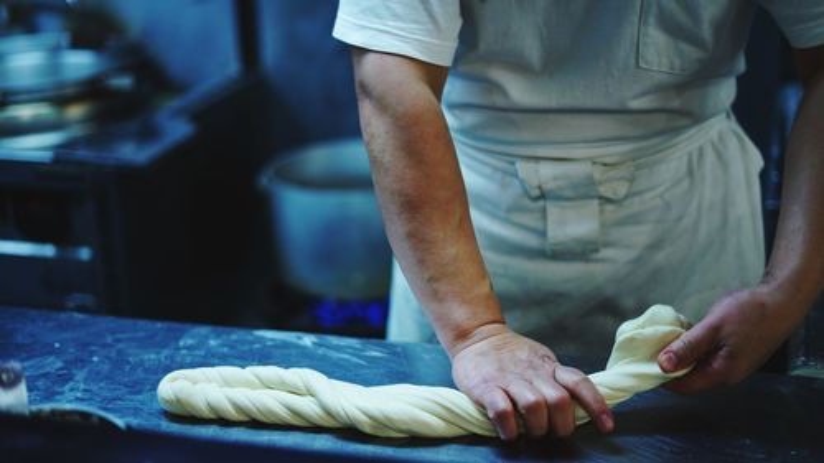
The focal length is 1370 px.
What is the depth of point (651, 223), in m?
1.593
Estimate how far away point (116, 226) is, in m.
2.238
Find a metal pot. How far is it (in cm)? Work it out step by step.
Pixel: (328, 221)
Edges: (305, 147), (351, 299)
Size in pixels = √((351 - 305)² + (299 - 147)²) = 159 px
True size ≈ 29.0 cm
Depth = focal length · true size / size in pixels = 1370 · 29.0 / 159 = 249.9 cm
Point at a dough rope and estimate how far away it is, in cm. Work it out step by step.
Pixel: (399, 399)
Edges: (167, 409), (686, 369)
Size in pixels = √((686 - 167)² + (409 - 369)²) = 521 px
True size ≈ 48.4 cm
Depth = focal length · true size / size in pixels = 1370 · 48.4 / 521 = 127.3 cm
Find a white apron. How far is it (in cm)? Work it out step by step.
Pixel: (608, 233)
Edges: (394, 289), (757, 193)
Size in pixels = √((757 - 394)² + (289 - 193)²) = 375 px
True size ≈ 43.9 cm
Depth = focal length · true size / size in pixels = 1370 · 43.9 / 375 = 160.4 cm
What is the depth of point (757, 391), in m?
1.332
